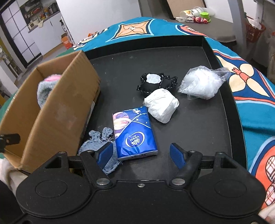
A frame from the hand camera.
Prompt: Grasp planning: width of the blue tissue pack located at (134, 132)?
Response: About 50 mm, judging by the image.

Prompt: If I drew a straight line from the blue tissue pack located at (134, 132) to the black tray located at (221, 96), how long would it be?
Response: About 162 mm, straight-line.

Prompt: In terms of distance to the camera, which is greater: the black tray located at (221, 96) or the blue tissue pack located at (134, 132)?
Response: That would be the black tray.

